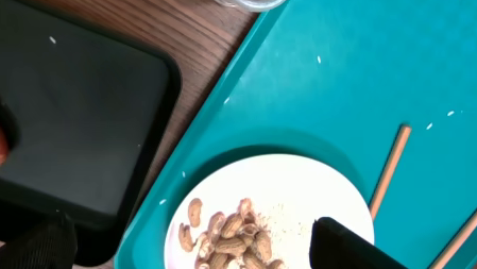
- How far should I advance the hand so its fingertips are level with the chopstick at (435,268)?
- Close to 0.162 meters.
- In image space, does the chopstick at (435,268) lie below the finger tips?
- Yes.
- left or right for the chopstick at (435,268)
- Pretty sure it's right.
